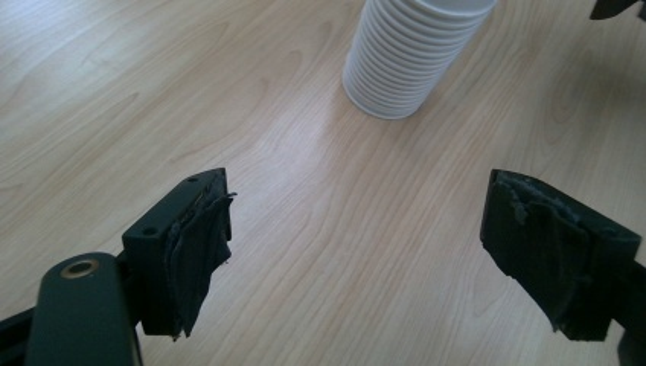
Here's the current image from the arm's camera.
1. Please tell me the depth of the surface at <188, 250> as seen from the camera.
approximately 74 mm
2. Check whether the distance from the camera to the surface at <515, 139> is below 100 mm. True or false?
false
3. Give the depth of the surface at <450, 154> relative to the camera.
approximately 267 mm
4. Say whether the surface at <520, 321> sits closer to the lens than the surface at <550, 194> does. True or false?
false
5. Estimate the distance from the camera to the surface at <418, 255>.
approximately 228 mm
